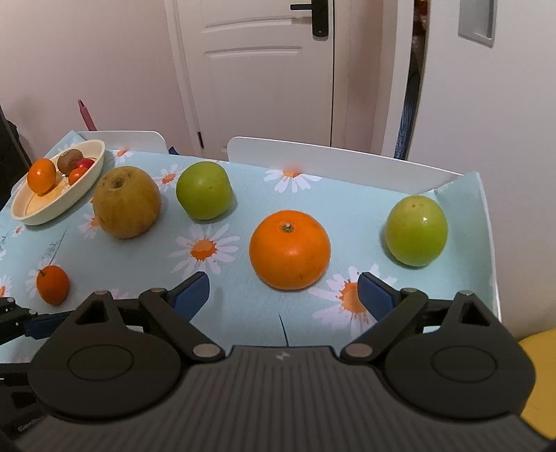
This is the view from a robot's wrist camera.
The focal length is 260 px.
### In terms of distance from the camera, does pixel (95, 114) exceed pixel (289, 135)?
no

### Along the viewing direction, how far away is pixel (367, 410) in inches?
1.4

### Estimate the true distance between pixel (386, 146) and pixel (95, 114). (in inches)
41.6

